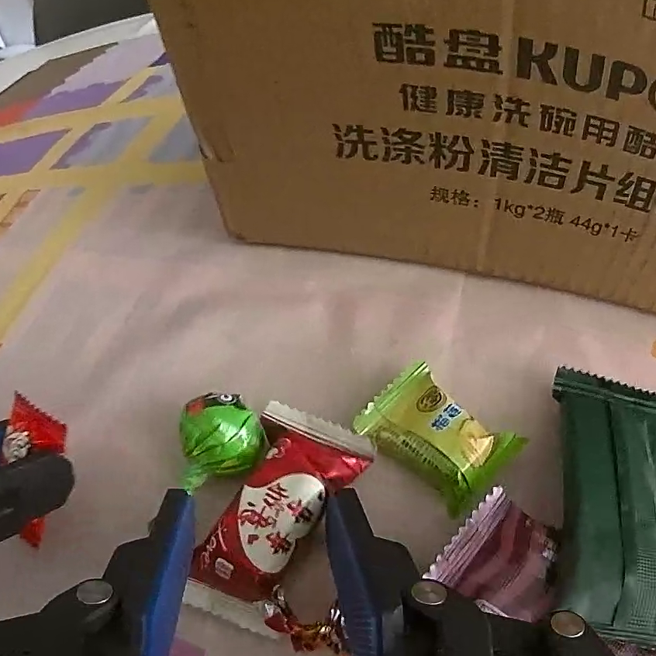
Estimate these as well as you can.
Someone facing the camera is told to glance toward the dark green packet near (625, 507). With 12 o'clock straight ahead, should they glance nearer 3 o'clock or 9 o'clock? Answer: 9 o'clock
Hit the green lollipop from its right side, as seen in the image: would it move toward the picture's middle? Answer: no
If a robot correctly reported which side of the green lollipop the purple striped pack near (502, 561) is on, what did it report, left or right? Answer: right
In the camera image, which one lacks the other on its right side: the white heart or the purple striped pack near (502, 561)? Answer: the purple striped pack
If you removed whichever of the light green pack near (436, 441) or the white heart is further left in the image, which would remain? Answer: the light green pack
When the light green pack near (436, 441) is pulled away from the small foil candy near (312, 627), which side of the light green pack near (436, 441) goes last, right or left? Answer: left
